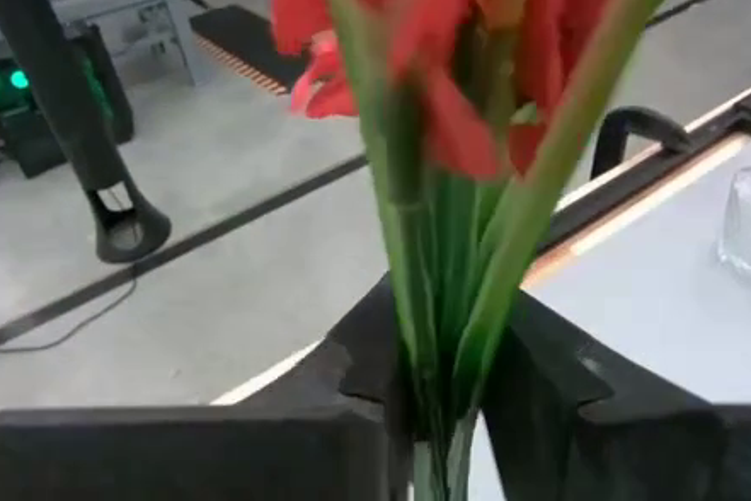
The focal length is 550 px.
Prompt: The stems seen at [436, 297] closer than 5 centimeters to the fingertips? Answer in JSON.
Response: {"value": true}

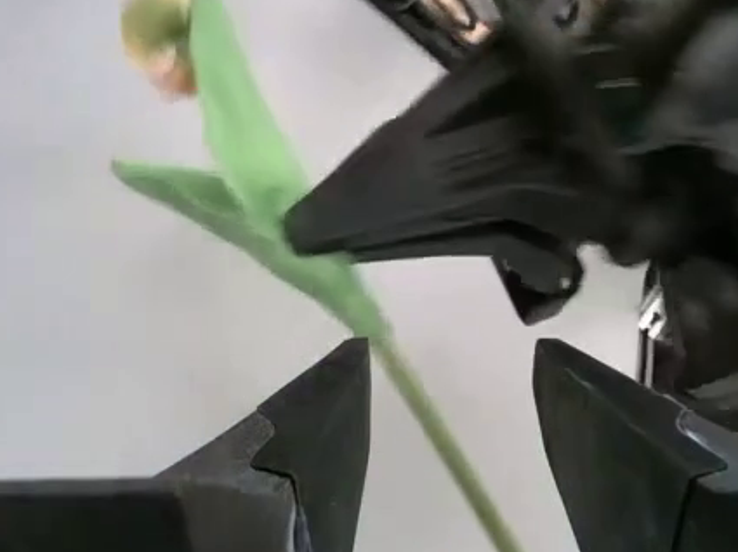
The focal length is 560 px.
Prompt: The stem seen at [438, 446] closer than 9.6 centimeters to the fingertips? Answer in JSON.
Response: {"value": false}

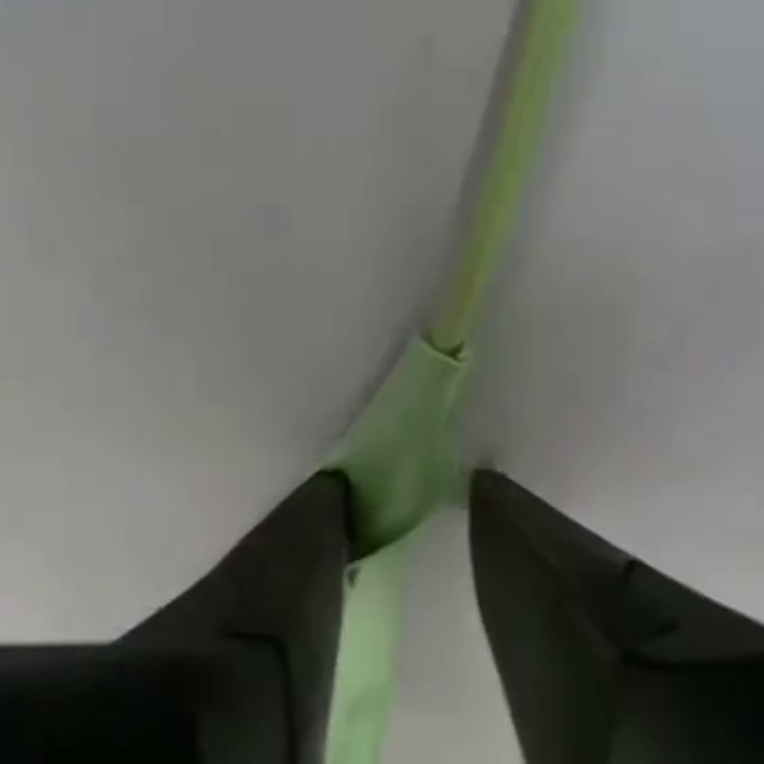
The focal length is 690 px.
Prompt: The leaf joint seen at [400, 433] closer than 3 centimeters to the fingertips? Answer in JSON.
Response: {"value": true}

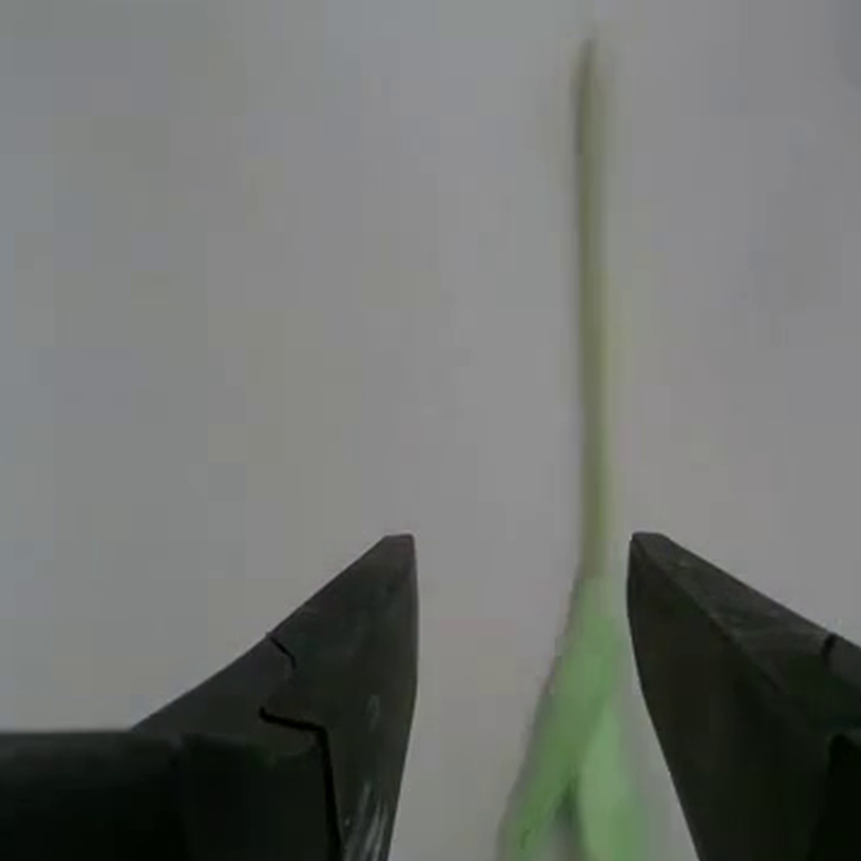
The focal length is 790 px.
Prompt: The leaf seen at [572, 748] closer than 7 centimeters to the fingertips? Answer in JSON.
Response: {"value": false}

